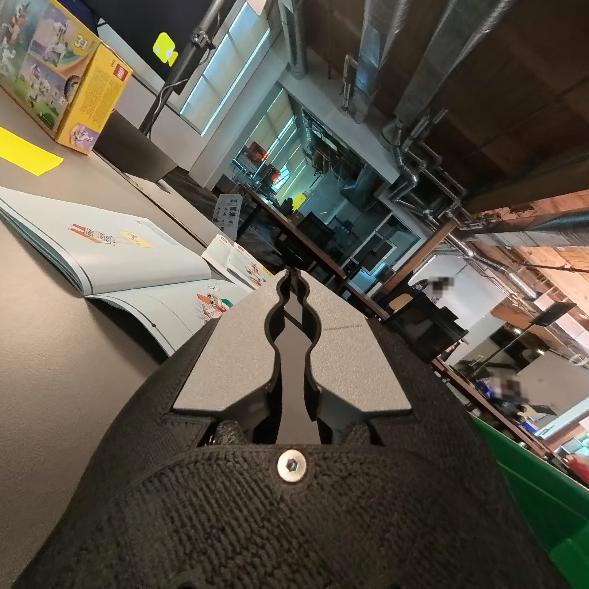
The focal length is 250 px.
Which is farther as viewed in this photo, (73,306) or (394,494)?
(73,306)

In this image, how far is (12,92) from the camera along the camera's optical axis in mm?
352

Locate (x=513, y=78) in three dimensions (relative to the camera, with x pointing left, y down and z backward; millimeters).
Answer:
(-2319, -2280, -2615)

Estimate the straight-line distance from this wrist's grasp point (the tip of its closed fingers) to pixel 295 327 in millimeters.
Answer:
285

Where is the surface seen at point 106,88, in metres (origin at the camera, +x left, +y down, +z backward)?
(0.262, -0.287, -0.344)

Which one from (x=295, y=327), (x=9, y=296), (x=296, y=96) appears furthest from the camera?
(x=296, y=96)

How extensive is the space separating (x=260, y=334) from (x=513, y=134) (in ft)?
15.150

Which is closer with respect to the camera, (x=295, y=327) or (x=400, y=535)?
(x=400, y=535)

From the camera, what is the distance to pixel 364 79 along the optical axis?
10.983ft

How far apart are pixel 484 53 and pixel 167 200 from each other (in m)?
3.872

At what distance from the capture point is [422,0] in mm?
2561

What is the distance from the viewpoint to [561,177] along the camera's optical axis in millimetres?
2631

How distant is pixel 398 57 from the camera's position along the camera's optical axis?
3.260 m

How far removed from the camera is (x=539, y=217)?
3201 mm

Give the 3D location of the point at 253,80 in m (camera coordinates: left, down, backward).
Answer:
(0.757, -3.919, -4.532)

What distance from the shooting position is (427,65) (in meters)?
2.566

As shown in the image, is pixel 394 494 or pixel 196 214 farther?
pixel 196 214

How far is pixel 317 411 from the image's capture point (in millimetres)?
75

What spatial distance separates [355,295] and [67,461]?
2.332 meters

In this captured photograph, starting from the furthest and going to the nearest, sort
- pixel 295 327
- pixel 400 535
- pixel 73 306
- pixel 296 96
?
pixel 296 96 > pixel 295 327 > pixel 73 306 > pixel 400 535

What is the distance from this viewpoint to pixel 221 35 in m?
3.583

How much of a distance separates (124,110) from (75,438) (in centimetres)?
448.3

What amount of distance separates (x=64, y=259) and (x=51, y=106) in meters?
0.325

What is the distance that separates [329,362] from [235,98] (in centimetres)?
593.0

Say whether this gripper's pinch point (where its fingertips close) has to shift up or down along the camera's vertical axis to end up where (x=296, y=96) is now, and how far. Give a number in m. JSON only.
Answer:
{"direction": "up", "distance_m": 3.669}

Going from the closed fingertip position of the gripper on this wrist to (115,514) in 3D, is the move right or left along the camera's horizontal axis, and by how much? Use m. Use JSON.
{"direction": "left", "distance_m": 0.032}

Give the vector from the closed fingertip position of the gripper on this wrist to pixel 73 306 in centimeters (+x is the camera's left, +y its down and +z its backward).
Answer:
(14.7, 2.1, -1.2)
